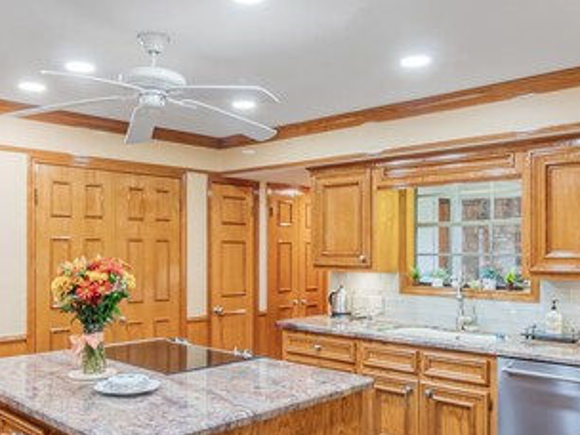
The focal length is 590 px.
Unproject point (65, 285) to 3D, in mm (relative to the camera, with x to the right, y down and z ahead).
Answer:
(-947, 287, 2412)

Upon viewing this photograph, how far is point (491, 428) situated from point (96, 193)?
318 cm

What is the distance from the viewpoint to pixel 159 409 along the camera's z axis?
2032mm

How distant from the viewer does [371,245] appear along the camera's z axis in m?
4.42

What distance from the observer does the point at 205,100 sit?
3.88 meters

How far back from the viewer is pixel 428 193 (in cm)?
449

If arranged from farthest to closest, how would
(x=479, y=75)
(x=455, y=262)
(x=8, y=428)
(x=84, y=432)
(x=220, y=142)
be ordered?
1. (x=220, y=142)
2. (x=455, y=262)
3. (x=479, y=75)
4. (x=8, y=428)
5. (x=84, y=432)

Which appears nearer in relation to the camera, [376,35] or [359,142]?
[376,35]

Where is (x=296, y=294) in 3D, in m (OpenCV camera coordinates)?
(0.06, 0.84, 6.30)

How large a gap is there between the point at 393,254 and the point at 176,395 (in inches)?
101

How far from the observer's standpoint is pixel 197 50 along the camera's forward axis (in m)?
2.94

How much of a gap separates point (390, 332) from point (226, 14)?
2417 mm

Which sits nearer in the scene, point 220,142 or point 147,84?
point 147,84

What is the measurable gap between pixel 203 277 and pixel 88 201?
1.30 metres

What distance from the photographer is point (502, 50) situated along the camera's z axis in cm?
305

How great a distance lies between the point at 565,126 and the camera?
3461 mm

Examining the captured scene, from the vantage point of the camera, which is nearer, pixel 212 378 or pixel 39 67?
pixel 212 378

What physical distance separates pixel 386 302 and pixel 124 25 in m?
3.03

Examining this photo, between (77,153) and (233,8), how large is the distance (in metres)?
2.38

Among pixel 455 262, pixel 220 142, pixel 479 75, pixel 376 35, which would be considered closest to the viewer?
pixel 376 35

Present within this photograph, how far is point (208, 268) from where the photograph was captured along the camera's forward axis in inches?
208

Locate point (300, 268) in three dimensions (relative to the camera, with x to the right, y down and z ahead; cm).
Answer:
(10, 55, 635)

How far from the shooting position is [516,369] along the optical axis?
10.9ft
